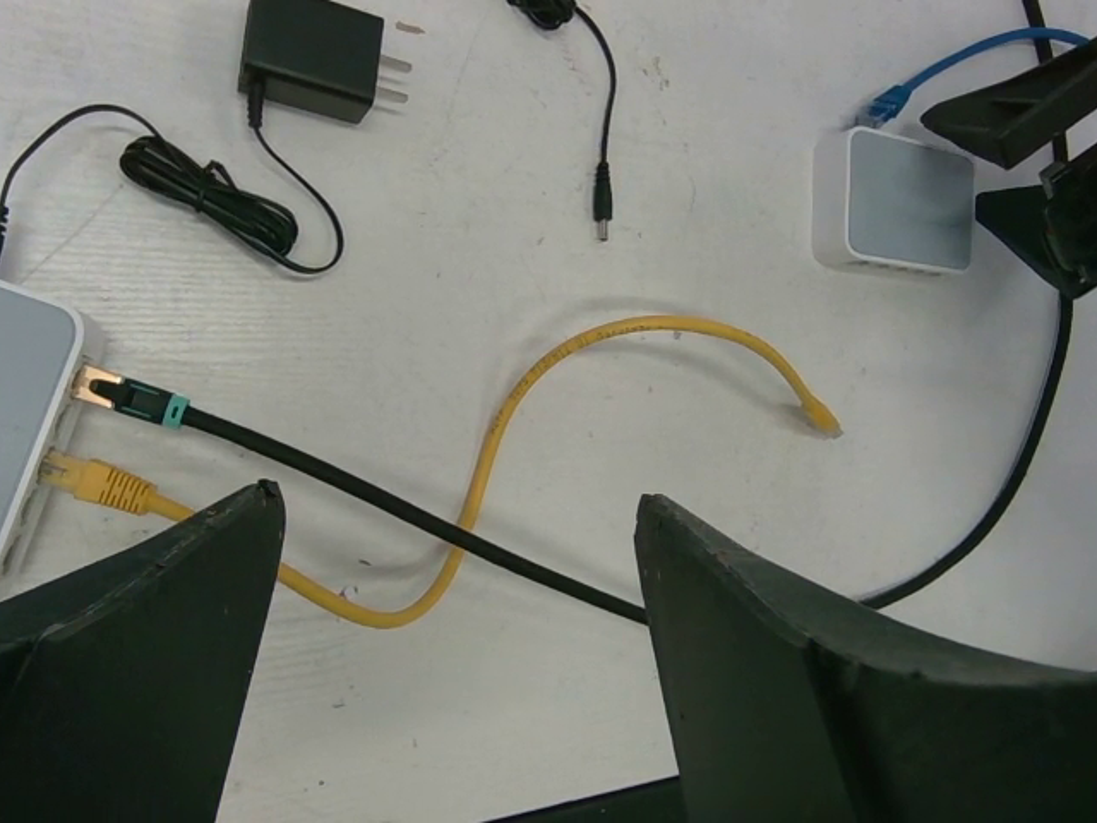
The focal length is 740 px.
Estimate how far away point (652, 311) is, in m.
0.36
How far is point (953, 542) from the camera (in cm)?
45.2
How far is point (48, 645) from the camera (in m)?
0.07
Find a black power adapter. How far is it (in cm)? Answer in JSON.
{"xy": [311, 38], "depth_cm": 26.9}
